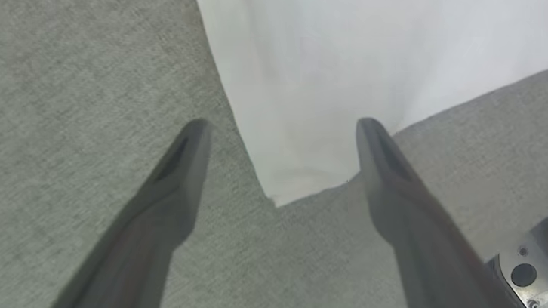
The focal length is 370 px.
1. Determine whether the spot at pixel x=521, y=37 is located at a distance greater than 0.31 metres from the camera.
No.
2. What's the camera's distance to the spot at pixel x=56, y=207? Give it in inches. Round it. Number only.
5
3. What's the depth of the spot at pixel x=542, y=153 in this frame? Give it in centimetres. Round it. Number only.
14
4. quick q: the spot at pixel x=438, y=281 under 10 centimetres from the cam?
Yes.
